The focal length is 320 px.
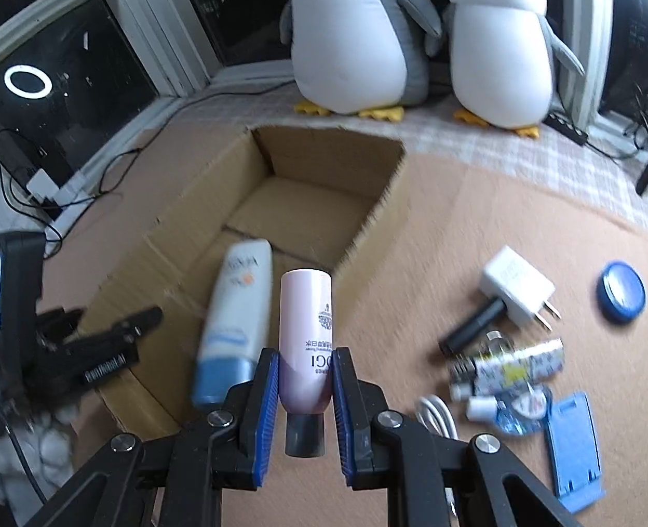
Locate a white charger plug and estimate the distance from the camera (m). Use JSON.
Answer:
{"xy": [518, 290], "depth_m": 0.180}

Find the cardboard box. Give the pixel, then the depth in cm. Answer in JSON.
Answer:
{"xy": [370, 235], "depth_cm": 18.5}

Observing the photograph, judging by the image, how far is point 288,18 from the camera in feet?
1.099

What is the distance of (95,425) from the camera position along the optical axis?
211 mm

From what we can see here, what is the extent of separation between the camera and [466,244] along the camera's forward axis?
0.235 m

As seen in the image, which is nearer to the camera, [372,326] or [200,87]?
[372,326]

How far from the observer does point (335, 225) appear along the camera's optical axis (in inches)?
10.42

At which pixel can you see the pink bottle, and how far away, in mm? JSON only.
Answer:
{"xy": [305, 324], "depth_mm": 112}

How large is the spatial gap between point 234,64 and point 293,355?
0.659 m

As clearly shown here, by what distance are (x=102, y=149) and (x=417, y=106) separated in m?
0.578

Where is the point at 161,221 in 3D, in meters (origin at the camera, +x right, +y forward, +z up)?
(-0.136, 0.244, 0.037)

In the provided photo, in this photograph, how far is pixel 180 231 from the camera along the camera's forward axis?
0.862 ft

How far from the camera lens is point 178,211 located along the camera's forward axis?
0.836 feet

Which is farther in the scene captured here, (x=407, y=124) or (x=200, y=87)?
(x=200, y=87)

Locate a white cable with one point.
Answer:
(437, 416)

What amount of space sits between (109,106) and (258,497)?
699 mm

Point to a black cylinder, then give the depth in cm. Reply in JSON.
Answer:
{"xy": [472, 324], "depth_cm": 18.5}

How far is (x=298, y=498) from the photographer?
159mm

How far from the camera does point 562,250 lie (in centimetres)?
20.9

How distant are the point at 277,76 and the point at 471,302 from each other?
50.7cm

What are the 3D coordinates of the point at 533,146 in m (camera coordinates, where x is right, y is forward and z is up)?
(0.233, 0.283, 0.131)

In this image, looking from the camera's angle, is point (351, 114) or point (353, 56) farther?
point (351, 114)

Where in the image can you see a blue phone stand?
(576,449)
